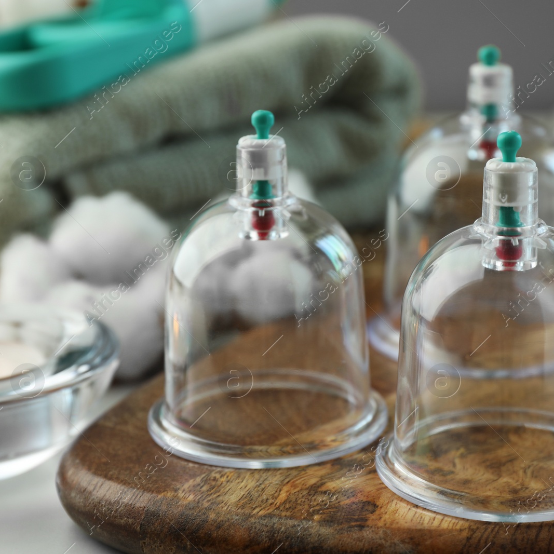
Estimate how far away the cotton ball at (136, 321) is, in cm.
58.3
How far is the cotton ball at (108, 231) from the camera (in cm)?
60.1
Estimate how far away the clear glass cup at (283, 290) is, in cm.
54.3
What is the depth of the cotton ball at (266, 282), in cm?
54.7
